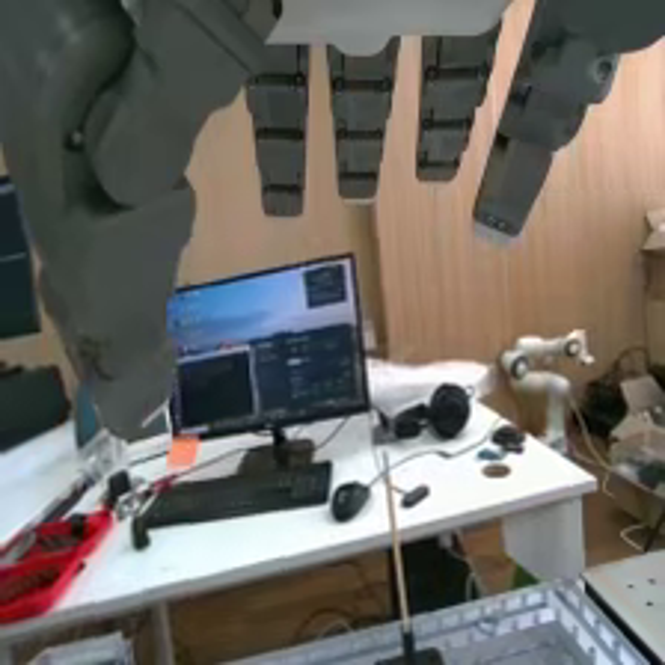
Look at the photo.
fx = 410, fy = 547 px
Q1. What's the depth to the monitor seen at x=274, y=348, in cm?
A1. I'd say 111.1 centimeters.

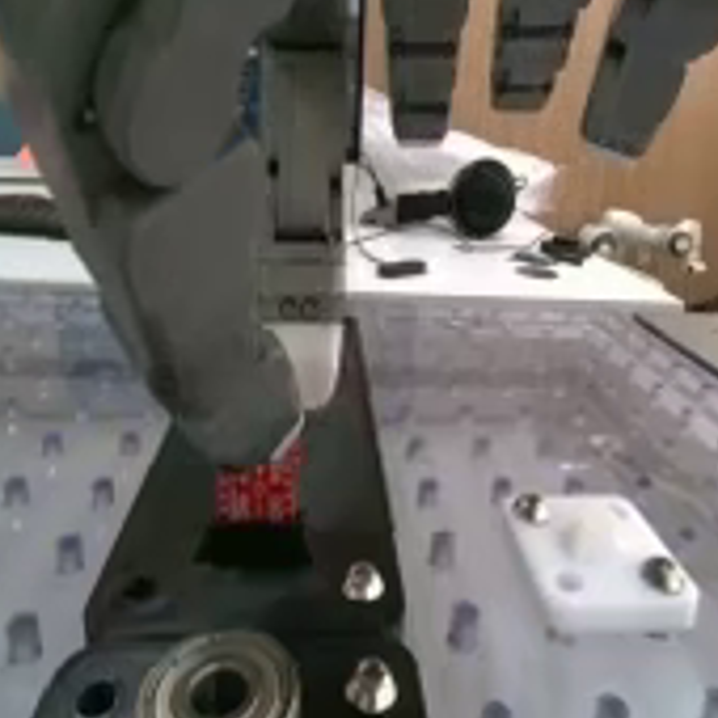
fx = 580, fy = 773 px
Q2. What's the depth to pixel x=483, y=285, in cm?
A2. I'd say 70.3 centimeters.

